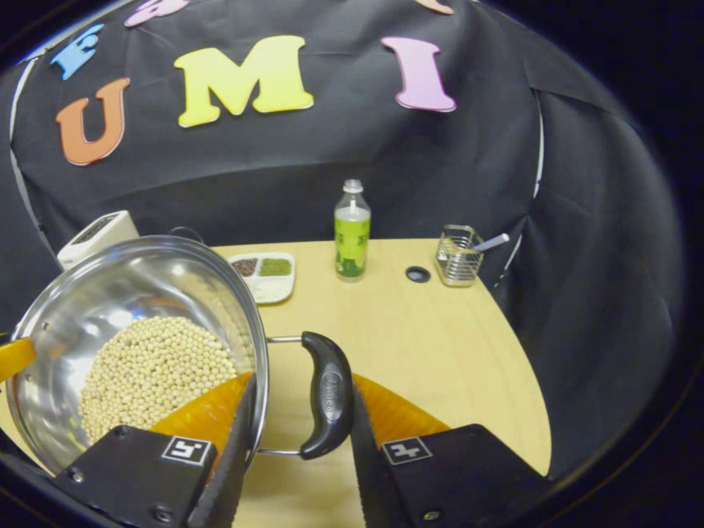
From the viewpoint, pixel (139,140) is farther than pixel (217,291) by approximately 0.282 metres.
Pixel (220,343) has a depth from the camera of 0.185 metres.
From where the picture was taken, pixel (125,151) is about 0.460 metres away.
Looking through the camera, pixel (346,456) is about 0.232 metres away.
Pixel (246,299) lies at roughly 0.146 metres from the camera.
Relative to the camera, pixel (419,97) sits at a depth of 0.551 metres.
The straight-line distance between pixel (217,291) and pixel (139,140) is 0.694 metres.
